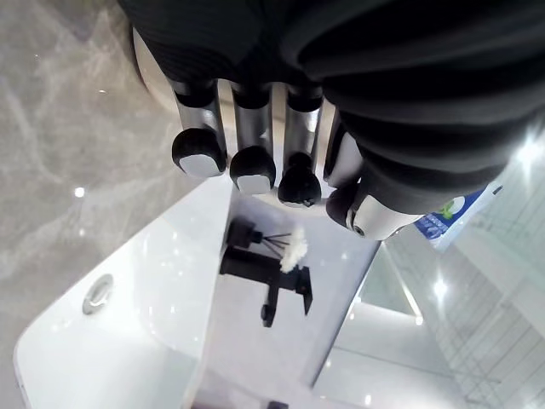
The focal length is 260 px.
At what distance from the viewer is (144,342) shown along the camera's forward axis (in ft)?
1.51

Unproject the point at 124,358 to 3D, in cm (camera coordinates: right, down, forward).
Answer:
(-25.5, 23.9, 42.1)

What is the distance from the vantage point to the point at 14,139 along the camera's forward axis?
73 mm

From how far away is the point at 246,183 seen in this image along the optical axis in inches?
4.31

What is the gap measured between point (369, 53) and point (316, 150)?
0.237 ft

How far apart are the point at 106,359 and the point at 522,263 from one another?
2.488 ft

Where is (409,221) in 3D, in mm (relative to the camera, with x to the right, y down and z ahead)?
(42, 3, 84)

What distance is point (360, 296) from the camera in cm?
57.2

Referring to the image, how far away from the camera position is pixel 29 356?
0.23 meters

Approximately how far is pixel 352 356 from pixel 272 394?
0.26 meters

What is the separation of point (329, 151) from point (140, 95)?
8.5cm

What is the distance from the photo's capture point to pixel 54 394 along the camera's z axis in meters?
0.28

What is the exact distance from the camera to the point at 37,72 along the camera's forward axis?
0.237 ft

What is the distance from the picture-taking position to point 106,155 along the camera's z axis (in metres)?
0.10

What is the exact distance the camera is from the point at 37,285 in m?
0.09

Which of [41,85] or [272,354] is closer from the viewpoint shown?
[41,85]

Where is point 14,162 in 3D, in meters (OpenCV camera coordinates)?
(-0.078, -0.015, 0.075)

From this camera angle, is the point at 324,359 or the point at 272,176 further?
the point at 324,359

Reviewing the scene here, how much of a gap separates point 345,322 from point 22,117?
25.34 inches

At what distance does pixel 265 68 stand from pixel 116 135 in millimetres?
73

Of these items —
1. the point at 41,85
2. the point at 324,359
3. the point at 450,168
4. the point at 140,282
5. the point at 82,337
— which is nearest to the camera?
the point at 450,168

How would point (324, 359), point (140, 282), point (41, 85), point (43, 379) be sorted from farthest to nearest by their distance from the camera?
point (324, 359)
point (140, 282)
point (43, 379)
point (41, 85)

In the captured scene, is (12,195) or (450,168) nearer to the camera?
(450,168)
